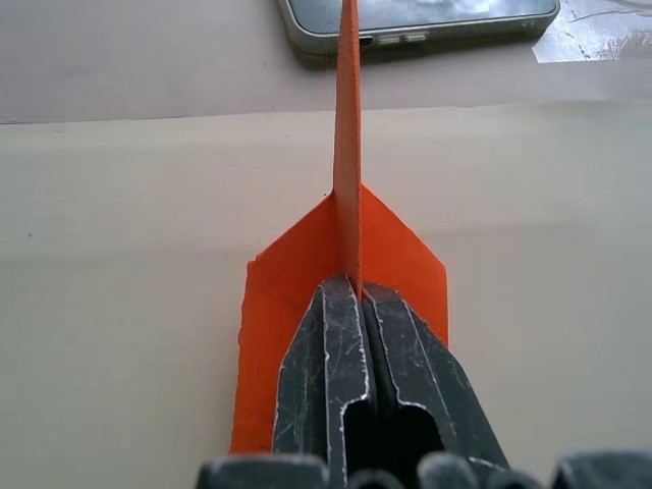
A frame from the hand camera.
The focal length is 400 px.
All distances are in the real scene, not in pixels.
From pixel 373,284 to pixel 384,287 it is 0.003 meters.
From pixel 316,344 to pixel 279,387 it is 0.009 meters.
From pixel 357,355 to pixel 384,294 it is 0.020 meters.
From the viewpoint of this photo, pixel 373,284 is 0.087 meters away.
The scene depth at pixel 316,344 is 0.068 meters.
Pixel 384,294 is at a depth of 0.081 meters.
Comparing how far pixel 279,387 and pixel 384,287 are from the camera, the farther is pixel 384,287.
